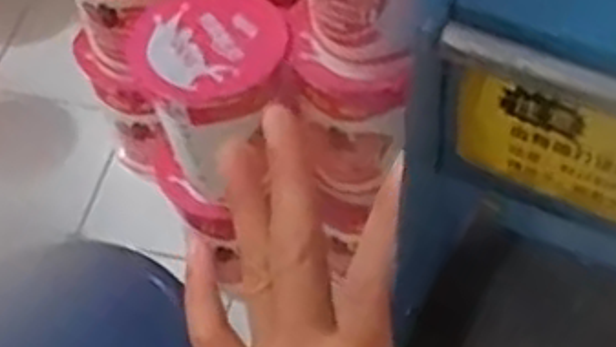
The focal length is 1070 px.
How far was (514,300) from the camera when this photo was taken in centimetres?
43.2

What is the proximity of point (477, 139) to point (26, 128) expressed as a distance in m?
0.418

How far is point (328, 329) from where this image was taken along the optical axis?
1.229 feet

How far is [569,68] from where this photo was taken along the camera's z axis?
0.896ft

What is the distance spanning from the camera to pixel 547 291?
0.438 metres

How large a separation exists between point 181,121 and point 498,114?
0.201m

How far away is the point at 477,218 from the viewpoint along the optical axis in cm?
45.4

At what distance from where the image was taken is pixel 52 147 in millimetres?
667

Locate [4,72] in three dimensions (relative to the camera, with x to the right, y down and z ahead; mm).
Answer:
(-201, -66, 719)

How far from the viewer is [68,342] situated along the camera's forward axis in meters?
0.520

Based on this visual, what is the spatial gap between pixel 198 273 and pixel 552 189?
153 mm

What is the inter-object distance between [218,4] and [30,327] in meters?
0.184

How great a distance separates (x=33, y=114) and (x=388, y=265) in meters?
0.388

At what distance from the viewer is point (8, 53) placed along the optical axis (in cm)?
72.8

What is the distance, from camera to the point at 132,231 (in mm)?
645

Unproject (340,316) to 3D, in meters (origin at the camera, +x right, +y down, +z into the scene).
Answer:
(0.012, 0.050, 0.372)

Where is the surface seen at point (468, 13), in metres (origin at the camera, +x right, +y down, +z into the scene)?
(0.042, -0.041, 0.281)
